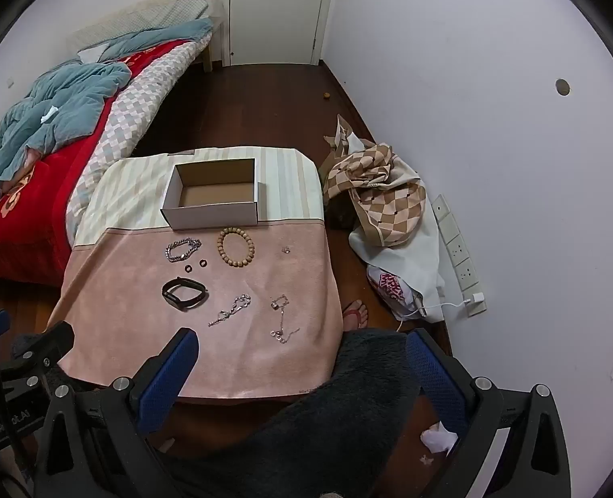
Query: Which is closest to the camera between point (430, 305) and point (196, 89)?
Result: point (430, 305)
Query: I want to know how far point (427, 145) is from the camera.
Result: 82.7 cm
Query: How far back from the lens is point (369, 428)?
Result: 24.2 cm
